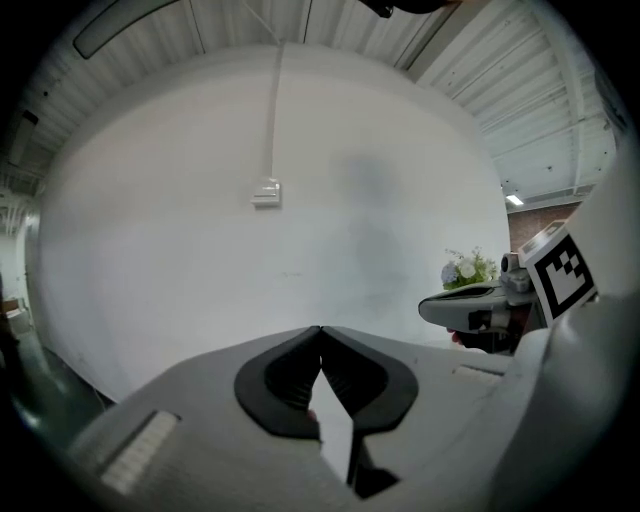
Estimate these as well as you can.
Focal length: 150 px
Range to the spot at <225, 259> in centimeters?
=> It's roughly 43.4 centimetres from the lens.
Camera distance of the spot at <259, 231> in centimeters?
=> 45.5 centimetres, roughly.
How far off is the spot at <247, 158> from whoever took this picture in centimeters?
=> Approximately 44.6 centimetres.
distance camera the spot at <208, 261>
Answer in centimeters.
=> It's 42.3 centimetres away.
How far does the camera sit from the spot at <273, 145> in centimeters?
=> Roughly 46.2 centimetres from the viewpoint.
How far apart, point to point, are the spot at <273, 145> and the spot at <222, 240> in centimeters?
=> My estimate is 38.0 centimetres.
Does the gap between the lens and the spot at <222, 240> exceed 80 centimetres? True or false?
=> False.
